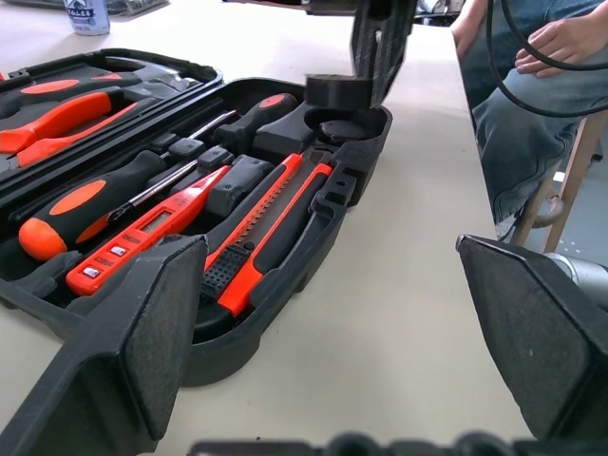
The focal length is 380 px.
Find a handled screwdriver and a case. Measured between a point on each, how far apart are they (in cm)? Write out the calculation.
Handled screwdriver: pixel (74, 216), depth ~ 16.7 cm
Case: pixel (34, 289), depth ~ 13.5 cm
Difference across the image ~ 2.8 cm
Depth difference = 16.7 - 13.5 = 3.2 cm
Distance = sqrt(difference across the image**2 + depth difference**2) = sqrt(2.8**2 + 3.2**2) = 4.3 cm
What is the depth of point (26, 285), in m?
0.14
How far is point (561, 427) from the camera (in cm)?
6.3
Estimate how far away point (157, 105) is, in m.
0.25
